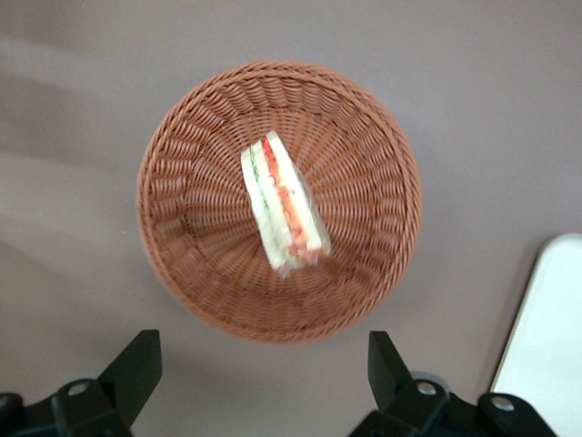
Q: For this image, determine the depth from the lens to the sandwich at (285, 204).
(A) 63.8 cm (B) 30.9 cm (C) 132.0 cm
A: B
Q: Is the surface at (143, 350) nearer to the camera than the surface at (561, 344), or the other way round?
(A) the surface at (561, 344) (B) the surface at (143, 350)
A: B
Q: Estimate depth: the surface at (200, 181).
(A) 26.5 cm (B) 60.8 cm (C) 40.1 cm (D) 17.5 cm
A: C
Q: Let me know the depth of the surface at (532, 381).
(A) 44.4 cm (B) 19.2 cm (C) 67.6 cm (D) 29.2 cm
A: A
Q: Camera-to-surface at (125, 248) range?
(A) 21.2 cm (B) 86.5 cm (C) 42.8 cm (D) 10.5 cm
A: C
